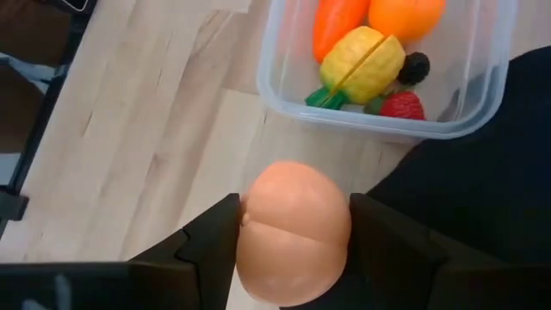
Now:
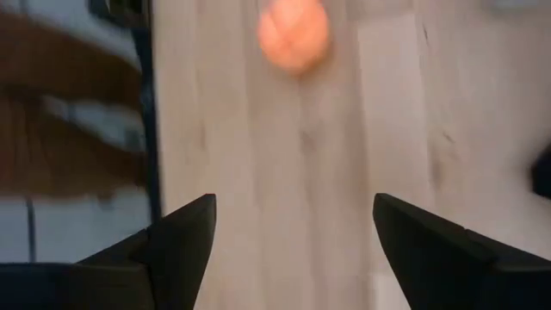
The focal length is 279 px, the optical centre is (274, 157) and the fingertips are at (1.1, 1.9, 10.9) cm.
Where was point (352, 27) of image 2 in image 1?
[221, 91]
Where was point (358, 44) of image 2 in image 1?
[221, 102]
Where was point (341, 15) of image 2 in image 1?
[215, 81]
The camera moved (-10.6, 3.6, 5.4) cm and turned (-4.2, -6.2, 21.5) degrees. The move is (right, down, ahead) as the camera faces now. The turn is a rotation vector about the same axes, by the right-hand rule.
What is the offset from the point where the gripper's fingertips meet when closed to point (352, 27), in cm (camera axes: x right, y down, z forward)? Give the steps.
Match in image 1: (221, 91)
Lens distortion: small
Without the rotation = (221, 91) rotated by (4.2, 6.2, -21.5) degrees = (226, 90)
Parallax in x = 226 - 352 = -126 px
Pixels from centre = 226 - 274 = -48 px
Depth = (focal length · move right - pixels from centre · move ahead) / parallax = (279 · (-10.6) - (-48) · 5.4) / (-126) = (-2957.4 - (-259.2)) / (-126) = -2698.2 / (-126) = 21.4 cm
Right of the camera = (x - centre x) · depth / focal length = (352 - 274) · 21.4 / 279 = 6.0 cm
Down from the camera = (y - centre y) · depth / focal length = (27 - 157) · 21.4 / 279 = -10.0 cm
From the fingertips = (right, down, depth) - fingertips = (6.0, -10.0, 21.4) - (1.1, 1.9, 10.9) = (4.9, -11.9, 10.5) cm
Between the fingers? no
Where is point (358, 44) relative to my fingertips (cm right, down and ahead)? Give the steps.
Match in image 1: (221, 102)
Lens distortion: small
Without the rotation = (221, 102) rotated by (4.2, 6.2, -21.5) degrees = (230, 100)
Parallax in x = 230 - 358 = -128 px
Pixels from centre = 230 - 274 = -44 px
Depth = (focal length · move right - pixels from centre · move ahead) / parallax = (279 · (-10.6) - (-44) · 5.4) / (-128) = (-2957.4 - (-237.6)) / (-128) = -2719.8 / (-128) = 21.2 cm
Right of the camera ≈ 6.5 cm
Down from the camera ≈ -8.7 cm
From the fingertips = (right, down, depth) - fingertips = (6.5, -8.7, 21.2) - (1.1, 1.9, 10.9) = (5.4, -10.6, 10.3) cm
Between the fingers? no
